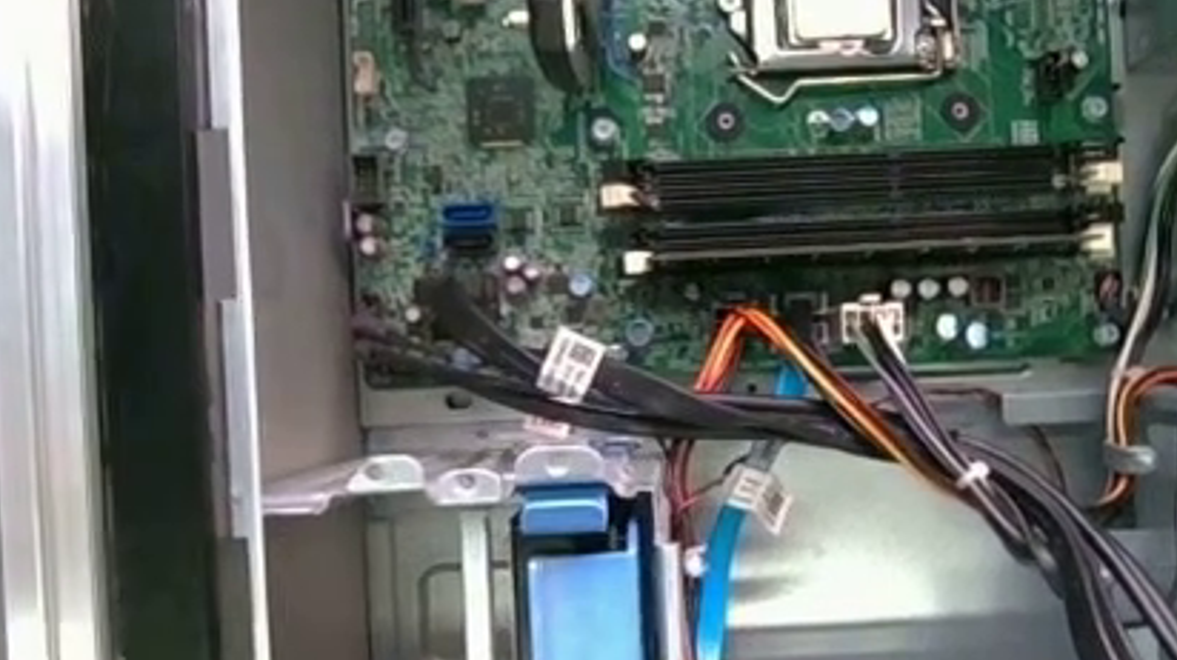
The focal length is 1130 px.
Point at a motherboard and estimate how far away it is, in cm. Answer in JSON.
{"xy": [729, 18], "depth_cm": 36.2}
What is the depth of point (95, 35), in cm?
20.3
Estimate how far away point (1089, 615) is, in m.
0.271
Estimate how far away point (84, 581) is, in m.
0.381
